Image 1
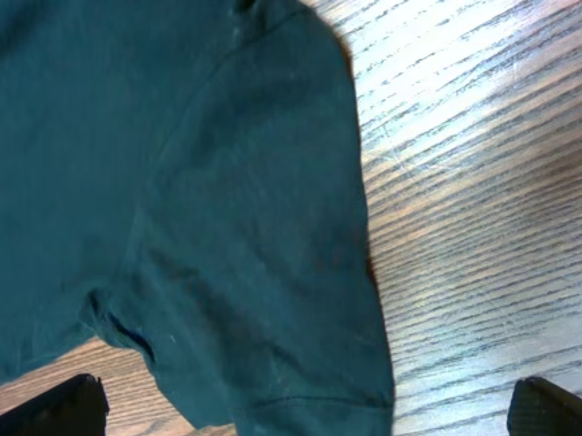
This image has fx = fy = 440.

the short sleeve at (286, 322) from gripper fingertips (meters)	0.09
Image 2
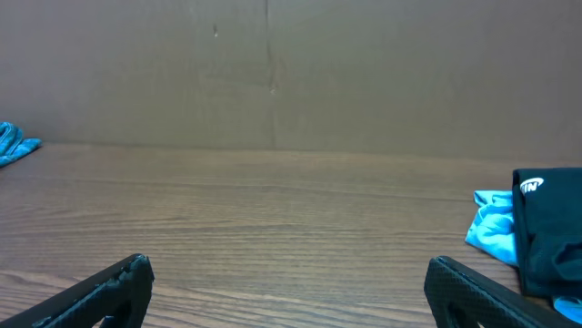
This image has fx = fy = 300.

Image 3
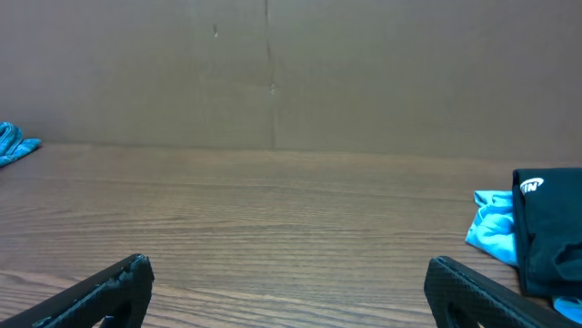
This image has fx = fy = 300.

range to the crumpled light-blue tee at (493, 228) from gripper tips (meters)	0.37
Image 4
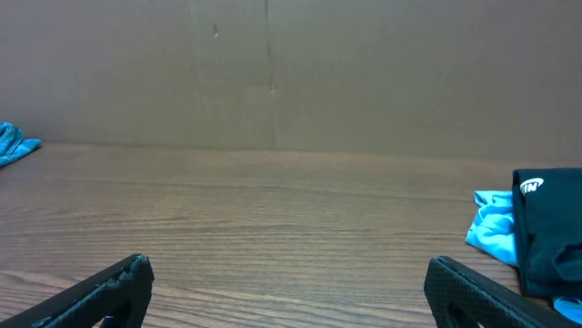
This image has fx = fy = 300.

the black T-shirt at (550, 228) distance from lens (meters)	0.29
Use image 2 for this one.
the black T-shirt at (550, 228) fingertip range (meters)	0.33
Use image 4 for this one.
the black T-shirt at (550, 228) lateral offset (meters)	right 0.26
